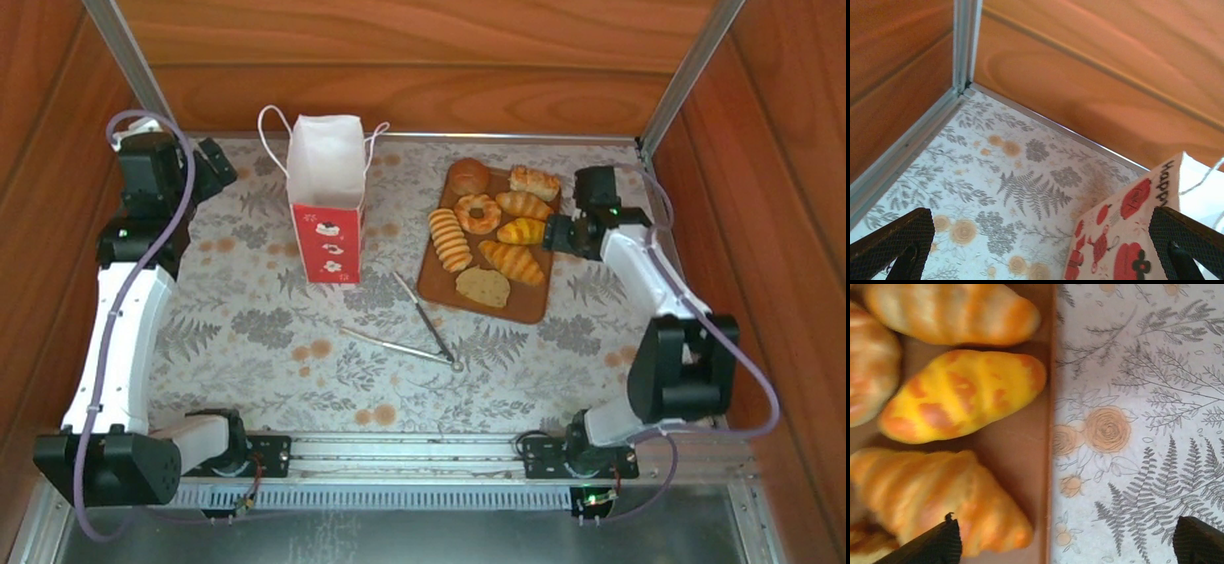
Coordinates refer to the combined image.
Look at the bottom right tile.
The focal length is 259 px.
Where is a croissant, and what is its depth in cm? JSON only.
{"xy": [936, 496], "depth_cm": 16.5}
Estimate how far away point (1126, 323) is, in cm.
22.5
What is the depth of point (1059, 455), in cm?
21.8
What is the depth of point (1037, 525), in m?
0.211
